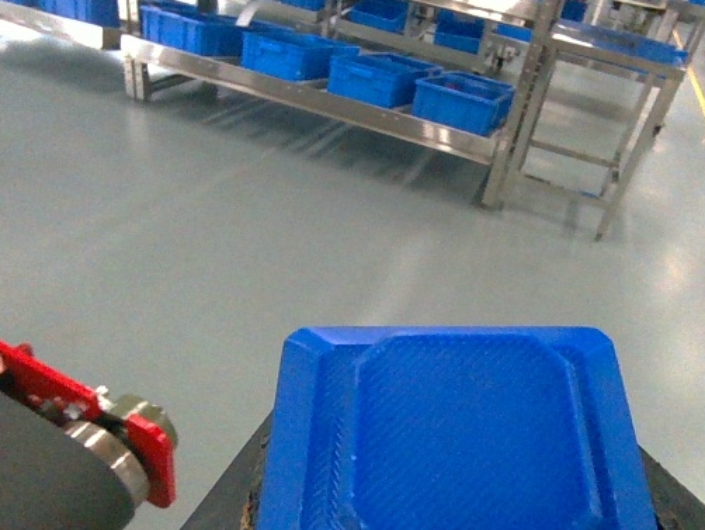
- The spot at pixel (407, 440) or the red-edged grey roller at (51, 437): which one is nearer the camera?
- the spot at pixel (407, 440)
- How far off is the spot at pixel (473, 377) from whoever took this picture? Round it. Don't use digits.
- seven centimetres
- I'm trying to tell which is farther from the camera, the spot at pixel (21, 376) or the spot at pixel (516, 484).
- the spot at pixel (21, 376)
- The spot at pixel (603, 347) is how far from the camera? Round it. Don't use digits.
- seven centimetres
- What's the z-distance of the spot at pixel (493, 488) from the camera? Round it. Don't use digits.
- six centimetres
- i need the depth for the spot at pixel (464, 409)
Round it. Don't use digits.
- seven centimetres
